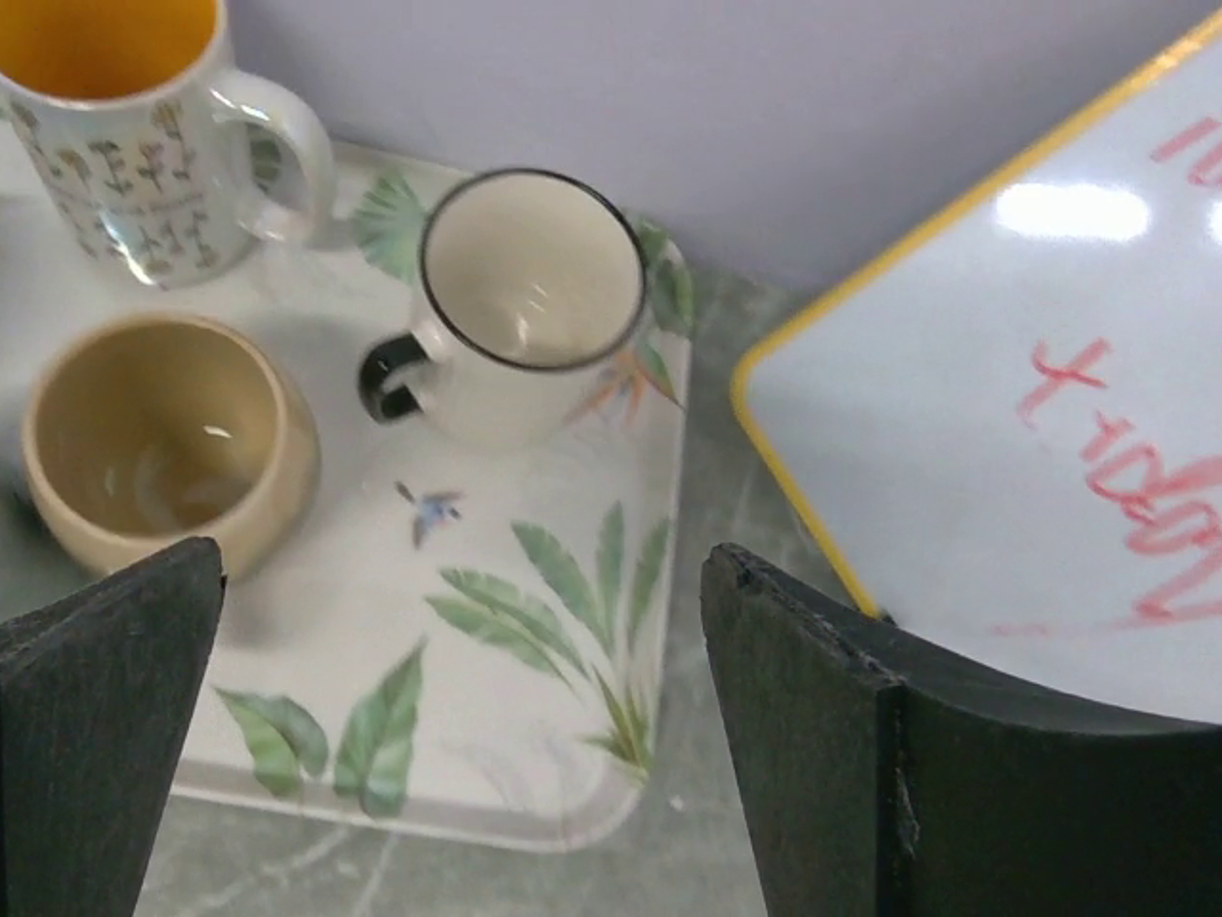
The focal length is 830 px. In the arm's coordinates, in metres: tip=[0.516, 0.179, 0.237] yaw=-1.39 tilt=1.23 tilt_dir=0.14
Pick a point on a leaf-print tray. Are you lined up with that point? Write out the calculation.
Leaf-print tray: at (428, 696)
Where the gripper would land if lowered vertically: (419, 678)
Offset right in the image ≈ 0.005 m
Offset up in the image ≈ -0.008 m
Image right, in the arm's axes = (cos(yaw), sin(yaw)) = (cos(-1.39), sin(-1.39)) = (0.180, -0.984)
Image up, in the arm's axes = (-sin(yaw), cos(yaw)) = (0.984, 0.180)
Move = offset right × image right + offset up × image up = 0.005 × (0.180, -0.984) + (-0.008) × (0.984, 0.180) = (-0.007, -0.006) m
New position = tip + move = (0.516, 0.179) + (-0.007, -0.006) = (0.509, 0.173) m
Distance to move = √((-0.007)² + (-0.006)²) = 0.009 m
Lined up (within 0.02 m)? 0.009 < 0.02, so yes
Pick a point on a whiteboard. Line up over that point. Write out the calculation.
Whiteboard: at (1014, 409)
Where the gripper would land if lowered vertically: (419, 678)
Offset right in the image ≈ 0.230 m
Offset up in the image ≈ 0.098 m
Image right, in the arm's axes = (cos(yaw), sin(yaw)) = (cos(-1.39), sin(-1.39)) = (0.180, -0.984)
Image up, in the arm's axes = (-sin(yaw), cos(yaw)) = (0.984, 0.180)
Move = offset right × image right + offset up × image up = 0.230 × (0.180, -0.984) + 0.098 × (0.984, 0.180) = (0.138, -0.209) m
New position = tip + move = (0.516, 0.179) + (0.138, -0.209) = (0.654, -0.030) m
Distance to move = √(0.138² + (-0.209)²) = 0.250 m
Lined up before the move (within 0.02 m)? 0.250 ≥ 0.02, so no
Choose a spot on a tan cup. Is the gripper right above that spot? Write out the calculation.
Tan cup: at (170, 440)
Where the gripper would land if lowered vertically: (419, 678)
Offset right in the image ≈ -0.110 m
Offset up in the image ≈ 0.094 m
Image right, in the arm's axes = (cos(yaw), sin(yaw)) = (cos(-1.39), sin(-1.39)) = (0.180, -0.984)
Image up, in the arm's axes = (-sin(yaw), cos(yaw)) = (0.984, 0.180)
Move = offset right × image right + offset up × image up = -0.110 × (0.180, -0.984) + 0.094 × (0.984, 0.180) = (0.073, 0.125) m
New position = tip + move = (0.516, 0.179) + (0.073, 0.125) = (0.589, 0.304) m
Distance to move = √(0.073² + 0.125²) = 0.145 m
Lined up (within 0.02 m)? 0.145 ≥ 0.02, so no
